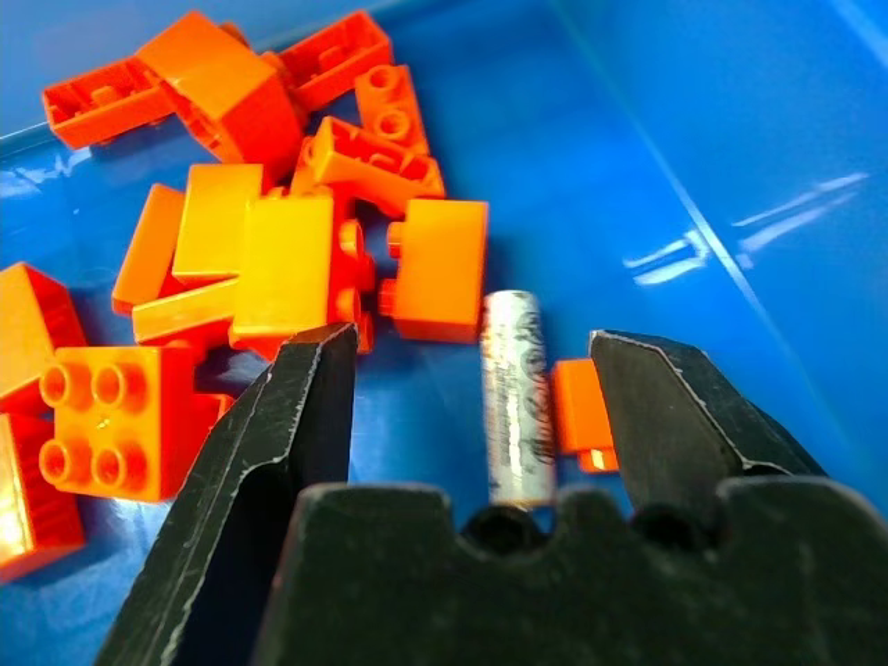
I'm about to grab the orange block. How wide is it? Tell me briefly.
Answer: Just about 1.1 centimeters.
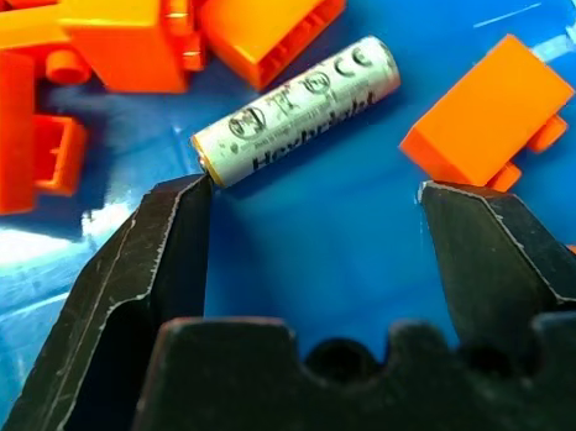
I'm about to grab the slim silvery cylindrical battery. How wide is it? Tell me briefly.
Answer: Just about 1.3 centimeters.
